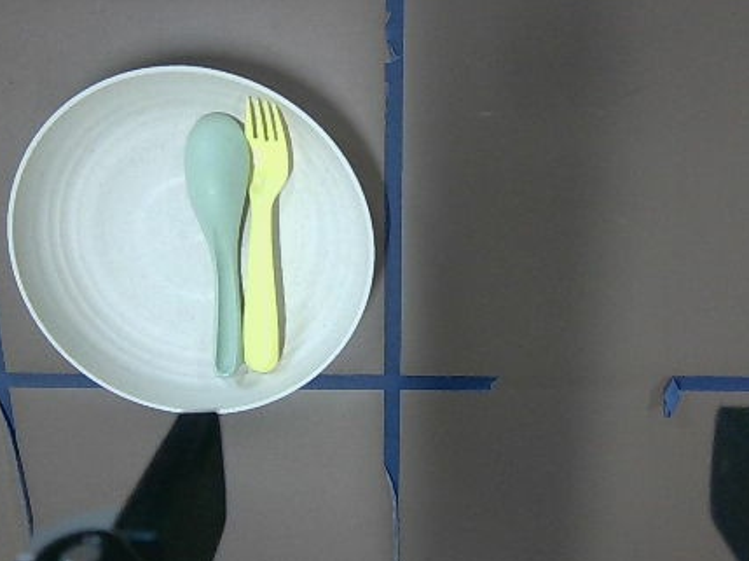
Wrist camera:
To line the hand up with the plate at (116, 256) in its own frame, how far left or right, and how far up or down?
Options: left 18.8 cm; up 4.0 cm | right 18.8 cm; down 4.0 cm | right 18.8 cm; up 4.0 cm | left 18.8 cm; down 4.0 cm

left 18.8 cm; down 4.0 cm

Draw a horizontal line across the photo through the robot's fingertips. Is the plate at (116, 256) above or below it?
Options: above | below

above

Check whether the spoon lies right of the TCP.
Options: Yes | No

No

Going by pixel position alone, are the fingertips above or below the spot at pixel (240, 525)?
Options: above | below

above

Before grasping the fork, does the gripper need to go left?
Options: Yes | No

Yes

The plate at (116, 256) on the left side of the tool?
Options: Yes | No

Yes

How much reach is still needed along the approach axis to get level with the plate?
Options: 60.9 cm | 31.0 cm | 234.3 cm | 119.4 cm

31.0 cm

